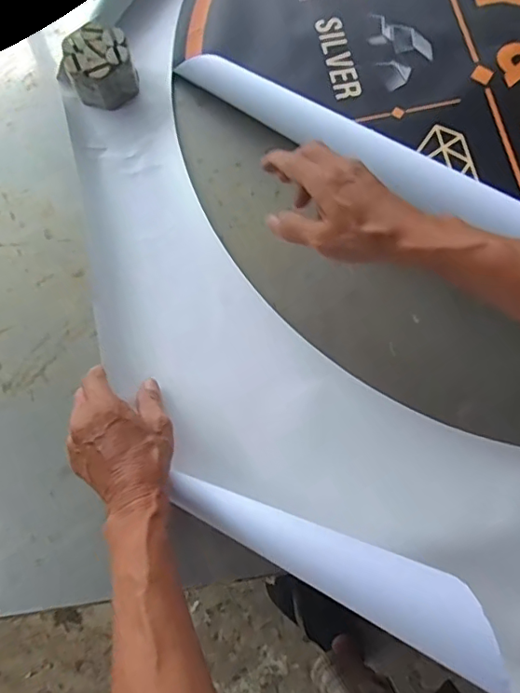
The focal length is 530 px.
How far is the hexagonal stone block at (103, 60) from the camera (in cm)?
59.2
